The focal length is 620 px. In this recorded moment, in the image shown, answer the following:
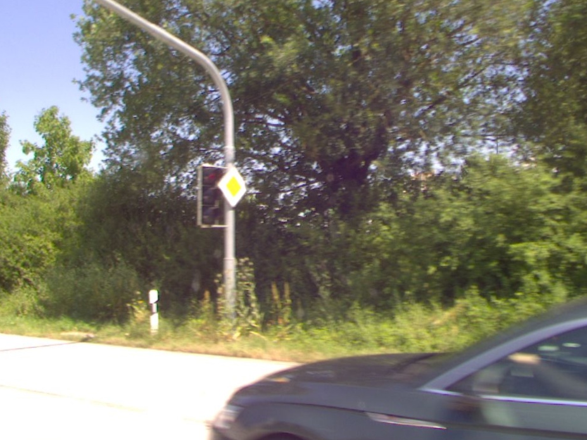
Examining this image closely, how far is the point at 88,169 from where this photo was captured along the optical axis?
24.2 meters

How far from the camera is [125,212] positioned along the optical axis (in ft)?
68.1

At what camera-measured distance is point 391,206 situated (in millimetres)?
16007

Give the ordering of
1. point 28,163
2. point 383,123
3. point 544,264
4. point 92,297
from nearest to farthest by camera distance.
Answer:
point 544,264 → point 383,123 → point 92,297 → point 28,163

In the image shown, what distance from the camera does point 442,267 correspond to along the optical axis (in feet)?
42.3

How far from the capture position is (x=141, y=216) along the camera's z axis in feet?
68.7

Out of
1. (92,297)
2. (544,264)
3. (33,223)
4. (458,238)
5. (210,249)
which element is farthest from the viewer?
(33,223)

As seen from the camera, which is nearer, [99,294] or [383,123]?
[383,123]

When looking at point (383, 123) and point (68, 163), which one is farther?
point (68, 163)

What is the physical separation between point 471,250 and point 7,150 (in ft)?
97.1

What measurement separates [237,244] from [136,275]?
9.92 feet

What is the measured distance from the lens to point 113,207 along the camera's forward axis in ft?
66.9

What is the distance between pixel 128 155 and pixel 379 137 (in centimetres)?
675

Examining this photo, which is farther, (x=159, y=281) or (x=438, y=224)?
(x=159, y=281)

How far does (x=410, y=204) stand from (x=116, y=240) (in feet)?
32.4

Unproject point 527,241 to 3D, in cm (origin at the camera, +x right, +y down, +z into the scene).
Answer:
(455, 41, 1218)

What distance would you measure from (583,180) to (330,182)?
6741 millimetres

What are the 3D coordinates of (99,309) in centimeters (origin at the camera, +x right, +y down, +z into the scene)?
(-541, 242, 1716)

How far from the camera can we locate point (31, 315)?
16.6 meters

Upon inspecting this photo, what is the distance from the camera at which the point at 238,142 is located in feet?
59.2

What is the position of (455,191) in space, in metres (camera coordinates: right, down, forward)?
(3.56, -0.59, 13.80)

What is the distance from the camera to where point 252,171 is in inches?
626

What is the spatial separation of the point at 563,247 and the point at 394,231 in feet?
12.1
